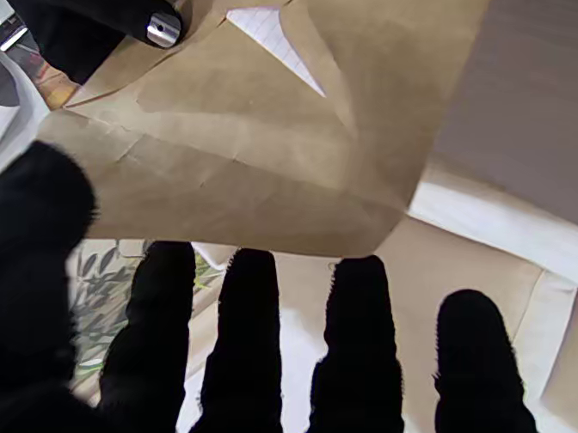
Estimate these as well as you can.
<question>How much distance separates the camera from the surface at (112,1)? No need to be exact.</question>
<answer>It's roughly 19 centimeters from the lens.</answer>
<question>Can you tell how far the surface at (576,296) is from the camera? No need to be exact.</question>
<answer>47 centimeters or so.</answer>
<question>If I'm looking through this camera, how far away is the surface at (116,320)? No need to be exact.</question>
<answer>70 centimeters, roughly.</answer>
